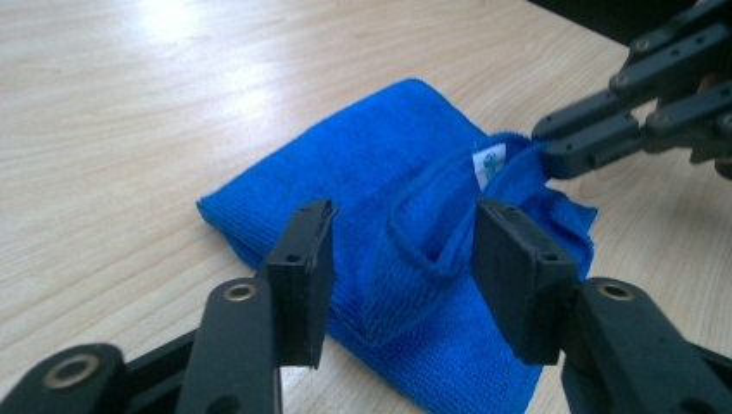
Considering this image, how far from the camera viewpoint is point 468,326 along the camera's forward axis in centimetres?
14.3

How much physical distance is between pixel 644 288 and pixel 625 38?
396 millimetres

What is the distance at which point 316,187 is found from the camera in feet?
0.565

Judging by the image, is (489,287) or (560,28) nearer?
(489,287)

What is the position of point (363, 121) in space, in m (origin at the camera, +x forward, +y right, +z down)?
(0.204, -0.002, -0.046)

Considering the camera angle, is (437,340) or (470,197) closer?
(437,340)

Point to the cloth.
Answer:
(363, 173)

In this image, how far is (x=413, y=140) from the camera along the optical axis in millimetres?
205

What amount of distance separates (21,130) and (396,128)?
197mm

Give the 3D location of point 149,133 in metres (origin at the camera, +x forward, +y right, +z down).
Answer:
(0.208, -0.121, -0.041)

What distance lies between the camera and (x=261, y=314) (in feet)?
0.209

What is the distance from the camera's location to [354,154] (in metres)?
0.190

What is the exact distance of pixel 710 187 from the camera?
10.53 inches

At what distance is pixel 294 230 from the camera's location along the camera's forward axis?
3.47 inches

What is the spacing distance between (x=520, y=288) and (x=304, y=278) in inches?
1.71

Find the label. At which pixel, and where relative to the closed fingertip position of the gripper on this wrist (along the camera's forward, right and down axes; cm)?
[487, 164], offset (6.7, 4.9, -2.8)

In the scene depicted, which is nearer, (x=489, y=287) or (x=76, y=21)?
(x=489, y=287)

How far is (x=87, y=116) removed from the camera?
20.8 cm
